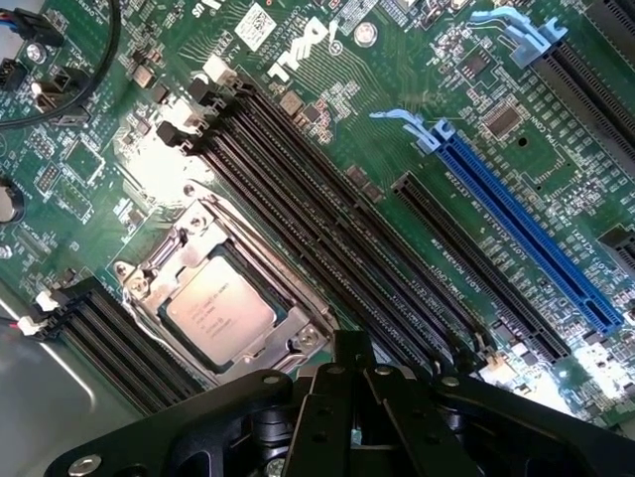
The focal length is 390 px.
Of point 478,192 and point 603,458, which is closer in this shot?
point 603,458

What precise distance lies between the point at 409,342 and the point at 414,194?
6.2 centimetres

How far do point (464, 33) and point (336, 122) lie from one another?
52mm

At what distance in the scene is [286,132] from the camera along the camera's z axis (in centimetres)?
14.9

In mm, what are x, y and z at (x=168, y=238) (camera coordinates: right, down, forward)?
(-66, -2, 172)

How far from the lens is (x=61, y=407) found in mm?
190

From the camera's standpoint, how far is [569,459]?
0.247 ft

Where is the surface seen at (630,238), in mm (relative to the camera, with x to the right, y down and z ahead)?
(103, -2, 127)

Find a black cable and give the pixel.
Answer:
(102, 73)

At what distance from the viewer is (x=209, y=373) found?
7.37 inches

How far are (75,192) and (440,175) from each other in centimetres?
16.4

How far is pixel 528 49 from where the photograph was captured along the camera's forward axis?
0.118 metres

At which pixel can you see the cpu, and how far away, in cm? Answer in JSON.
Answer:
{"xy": [219, 307], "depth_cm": 17.2}

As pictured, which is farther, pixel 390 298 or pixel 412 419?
pixel 390 298

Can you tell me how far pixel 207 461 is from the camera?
0.088 meters

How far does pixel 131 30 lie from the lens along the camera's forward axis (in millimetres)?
156

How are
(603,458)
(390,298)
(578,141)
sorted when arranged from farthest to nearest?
(390,298) > (578,141) > (603,458)

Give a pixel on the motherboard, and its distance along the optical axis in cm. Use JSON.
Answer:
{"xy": [417, 119], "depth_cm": 12.7}

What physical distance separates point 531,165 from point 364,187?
60 mm

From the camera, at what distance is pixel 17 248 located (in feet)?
0.654
